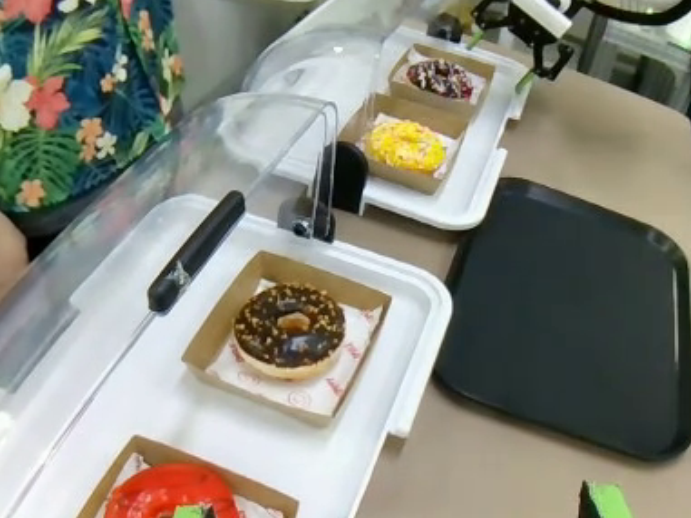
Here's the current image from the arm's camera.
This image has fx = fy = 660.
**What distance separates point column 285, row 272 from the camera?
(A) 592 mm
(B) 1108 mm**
(A) 592 mm

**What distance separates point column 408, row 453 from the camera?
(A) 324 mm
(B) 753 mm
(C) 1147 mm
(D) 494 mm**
(D) 494 mm

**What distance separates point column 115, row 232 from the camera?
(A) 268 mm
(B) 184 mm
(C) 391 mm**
(C) 391 mm

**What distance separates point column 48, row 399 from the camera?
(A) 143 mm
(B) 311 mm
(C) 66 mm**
(B) 311 mm

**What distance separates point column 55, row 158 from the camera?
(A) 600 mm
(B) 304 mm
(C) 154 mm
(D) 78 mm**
(A) 600 mm

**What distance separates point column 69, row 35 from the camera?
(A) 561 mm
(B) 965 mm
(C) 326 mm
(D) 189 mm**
(A) 561 mm

